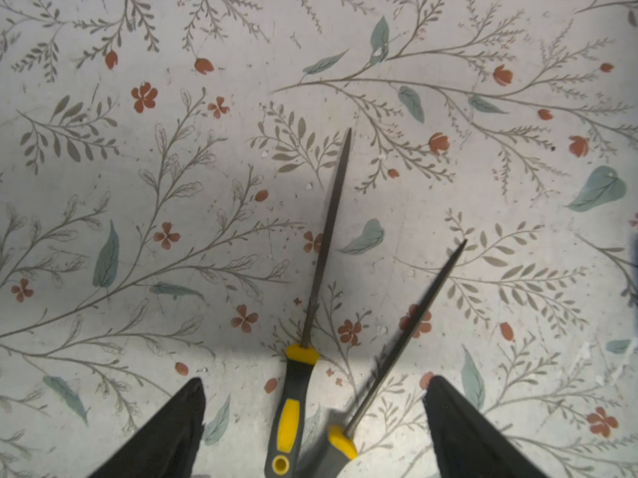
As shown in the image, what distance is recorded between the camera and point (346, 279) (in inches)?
5.84

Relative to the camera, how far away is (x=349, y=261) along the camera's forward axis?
0.149 metres

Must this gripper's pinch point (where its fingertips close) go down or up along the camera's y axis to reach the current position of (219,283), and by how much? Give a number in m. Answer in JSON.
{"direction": "up", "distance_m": 0.028}

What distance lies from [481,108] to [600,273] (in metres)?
0.105

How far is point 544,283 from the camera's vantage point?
0.146 m

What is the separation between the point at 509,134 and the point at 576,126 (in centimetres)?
3.8

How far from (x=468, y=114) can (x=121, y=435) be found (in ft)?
0.835

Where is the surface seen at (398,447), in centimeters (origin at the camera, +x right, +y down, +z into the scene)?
(4.1, 10.2, 14.1)

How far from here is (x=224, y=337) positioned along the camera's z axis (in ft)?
0.482

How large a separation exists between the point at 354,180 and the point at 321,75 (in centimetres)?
6.2

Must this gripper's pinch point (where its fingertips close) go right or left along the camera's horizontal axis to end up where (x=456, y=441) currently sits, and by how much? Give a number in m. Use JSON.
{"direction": "right", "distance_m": 0.041}

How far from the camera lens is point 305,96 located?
6.19 inches

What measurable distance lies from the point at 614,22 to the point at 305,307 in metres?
0.235

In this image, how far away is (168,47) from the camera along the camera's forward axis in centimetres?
16.1

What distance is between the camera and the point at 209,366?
0.479 ft

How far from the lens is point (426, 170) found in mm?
153

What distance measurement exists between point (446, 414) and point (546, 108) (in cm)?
16.6

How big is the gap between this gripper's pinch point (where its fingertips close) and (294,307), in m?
0.057

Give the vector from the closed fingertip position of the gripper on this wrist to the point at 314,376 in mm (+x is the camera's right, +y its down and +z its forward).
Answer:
(-1, 18, 51)

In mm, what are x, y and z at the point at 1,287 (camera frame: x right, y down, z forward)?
(-182, 26, 151)

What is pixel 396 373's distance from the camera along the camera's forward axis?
0.144m

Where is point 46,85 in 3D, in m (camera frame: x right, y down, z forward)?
(-0.165, -0.087, 0.160)
